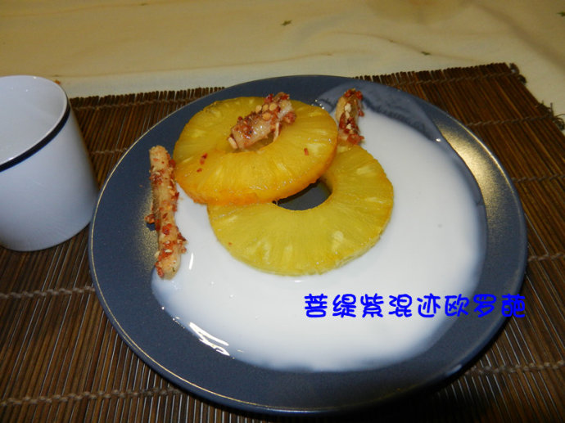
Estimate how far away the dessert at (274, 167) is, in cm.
22.1
